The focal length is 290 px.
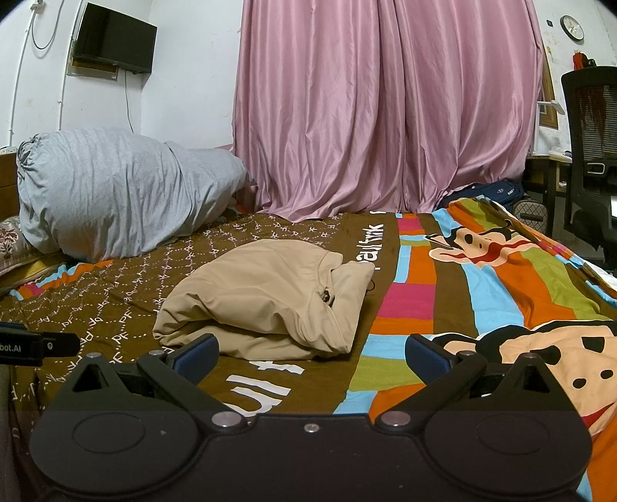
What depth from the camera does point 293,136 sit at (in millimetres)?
1287

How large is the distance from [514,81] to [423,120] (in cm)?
65.3

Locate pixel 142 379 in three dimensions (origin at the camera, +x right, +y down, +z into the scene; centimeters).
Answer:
(-5.2, 3.5, 7.2)

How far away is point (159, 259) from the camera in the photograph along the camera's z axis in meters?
0.756

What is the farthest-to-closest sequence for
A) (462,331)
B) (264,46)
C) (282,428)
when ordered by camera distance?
(264,46)
(462,331)
(282,428)

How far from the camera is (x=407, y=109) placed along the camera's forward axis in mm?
1184

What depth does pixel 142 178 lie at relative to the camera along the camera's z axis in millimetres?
832

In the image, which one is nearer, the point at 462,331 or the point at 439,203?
the point at 462,331

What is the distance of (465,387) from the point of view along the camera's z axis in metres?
0.063

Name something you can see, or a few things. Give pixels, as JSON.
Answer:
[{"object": "black office chair", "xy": [590, 154]}, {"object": "bag", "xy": [486, 190]}]

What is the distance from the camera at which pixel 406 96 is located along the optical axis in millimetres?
1158

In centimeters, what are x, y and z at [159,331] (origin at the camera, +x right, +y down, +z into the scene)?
(-20.4, 8.6, 34.0)

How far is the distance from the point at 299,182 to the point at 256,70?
69.0cm

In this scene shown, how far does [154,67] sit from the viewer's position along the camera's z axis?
1452mm

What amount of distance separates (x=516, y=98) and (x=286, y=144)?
1.299m

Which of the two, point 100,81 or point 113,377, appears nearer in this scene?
point 113,377

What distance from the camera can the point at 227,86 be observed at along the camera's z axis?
1.400m

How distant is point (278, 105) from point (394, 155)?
62.1 cm
